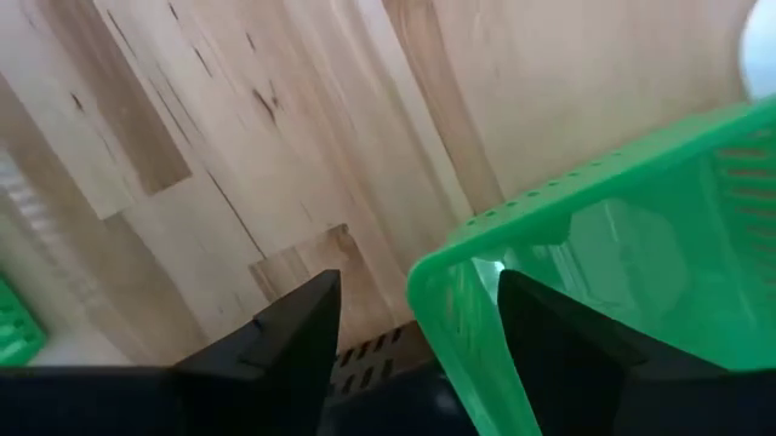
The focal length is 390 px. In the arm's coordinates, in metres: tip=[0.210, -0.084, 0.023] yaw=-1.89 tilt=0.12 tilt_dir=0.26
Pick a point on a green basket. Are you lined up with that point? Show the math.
Green basket: pixel (643, 234)
Going straight down, the gripper lands at: (425, 244)
Gap right in the image ≈ 0.082 m
Gap up in the image ≈ 0.004 m
Image right, in the arm's axes = (cos(yaw), sin(yaw)) = (cos(-1.89), sin(-1.89)) = (-0.314, -0.949)
Image up, in the arm's axes = (-sin(yaw), cos(yaw)) = (0.949, -0.314)
Move = gap right × image right + gap up × image up = 0.082 × (-0.314, -0.949) + 0.004 × (0.949, -0.314) = (-0.022, -0.079) m
New position = tip + move = (0.210, -0.084) + (-0.022, -0.079) = (0.188, -0.163) m
Length of the move = √((-0.022)² + (-0.079)²) = 0.082 m
Lined up (within 0.02 m)? 0.082 ≥ 0.02, so no
